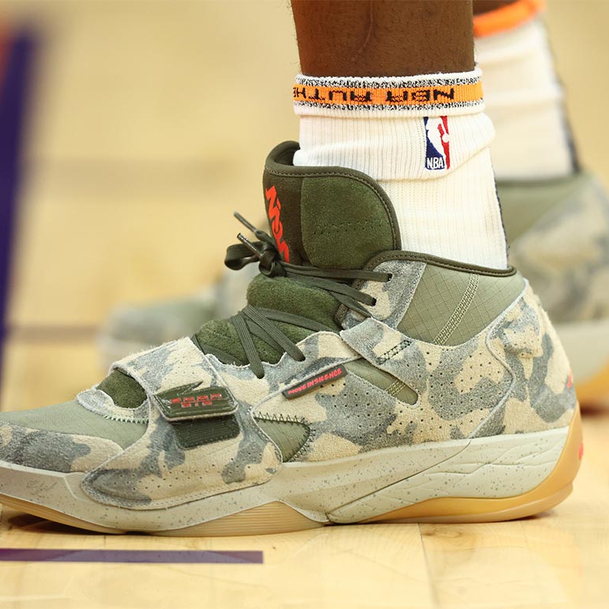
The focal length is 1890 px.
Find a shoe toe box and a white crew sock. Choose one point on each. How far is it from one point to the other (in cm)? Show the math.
Shoe toe box: at (39, 444), depth ≈ 100.1 cm
White crew sock: at (411, 154), depth ≈ 101.3 cm
Gap in the image plane ≈ 25.2 cm
Depth gap = 101.3 - 100.1 = 1.2 cm
Distance = √(gap in the image plane² + depth gap²) = √(25.2² + 1.2²) = 25.2 cm
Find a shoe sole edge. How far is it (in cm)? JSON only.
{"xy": [265, 501], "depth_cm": 102.5}
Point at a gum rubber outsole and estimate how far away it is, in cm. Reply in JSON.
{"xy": [413, 513], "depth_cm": 105.3}
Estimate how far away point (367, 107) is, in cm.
100.7
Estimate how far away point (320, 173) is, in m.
1.01
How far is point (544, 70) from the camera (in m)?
1.29
